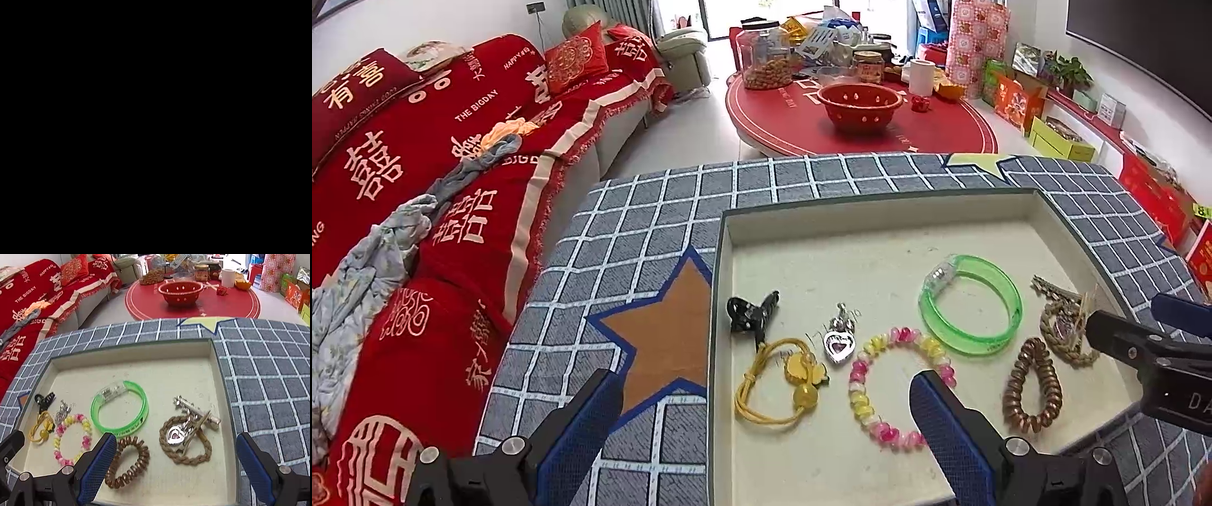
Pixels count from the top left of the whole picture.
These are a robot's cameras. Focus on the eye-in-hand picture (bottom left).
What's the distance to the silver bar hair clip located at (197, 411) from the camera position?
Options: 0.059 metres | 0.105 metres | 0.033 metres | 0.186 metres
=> 0.186 metres
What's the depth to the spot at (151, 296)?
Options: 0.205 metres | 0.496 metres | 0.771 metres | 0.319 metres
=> 0.771 metres
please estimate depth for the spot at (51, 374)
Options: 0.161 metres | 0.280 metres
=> 0.280 metres
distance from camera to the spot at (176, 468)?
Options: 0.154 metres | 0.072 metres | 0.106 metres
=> 0.154 metres
